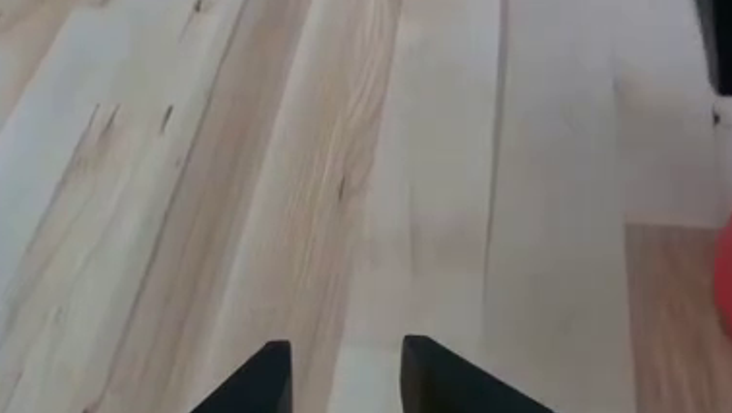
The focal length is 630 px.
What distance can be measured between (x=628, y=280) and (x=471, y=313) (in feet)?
0.165

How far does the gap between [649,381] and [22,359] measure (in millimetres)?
203

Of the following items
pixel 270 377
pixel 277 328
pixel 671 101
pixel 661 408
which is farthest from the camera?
pixel 671 101

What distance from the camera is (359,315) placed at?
20.8 centimetres

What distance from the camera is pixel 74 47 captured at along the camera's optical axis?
12.07 inches

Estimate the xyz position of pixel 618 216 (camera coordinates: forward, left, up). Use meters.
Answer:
(0.224, -0.084, -0.004)

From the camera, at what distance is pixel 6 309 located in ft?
0.712

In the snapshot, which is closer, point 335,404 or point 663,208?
point 335,404

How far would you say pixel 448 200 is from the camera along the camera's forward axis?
0.764 ft

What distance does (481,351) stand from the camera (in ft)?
0.647

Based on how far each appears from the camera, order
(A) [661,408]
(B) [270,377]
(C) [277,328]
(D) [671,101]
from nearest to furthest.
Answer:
(B) [270,377], (A) [661,408], (C) [277,328], (D) [671,101]

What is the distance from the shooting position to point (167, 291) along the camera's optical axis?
218 millimetres

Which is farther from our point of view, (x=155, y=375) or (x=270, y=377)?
(x=155, y=375)

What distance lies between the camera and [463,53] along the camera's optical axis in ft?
0.914

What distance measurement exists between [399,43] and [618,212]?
0.119m

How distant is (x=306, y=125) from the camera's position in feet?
0.857

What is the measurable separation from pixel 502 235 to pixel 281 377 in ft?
0.489

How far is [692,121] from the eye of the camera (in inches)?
9.70

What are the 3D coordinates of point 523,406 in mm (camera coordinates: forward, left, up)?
(79, -19, -25)

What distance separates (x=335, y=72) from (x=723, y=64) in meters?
0.152

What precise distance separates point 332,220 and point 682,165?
123 millimetres

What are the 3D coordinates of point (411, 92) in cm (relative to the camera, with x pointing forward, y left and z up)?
(26.8, -1.7, 4.7)

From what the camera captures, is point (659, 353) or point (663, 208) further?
point (663, 208)
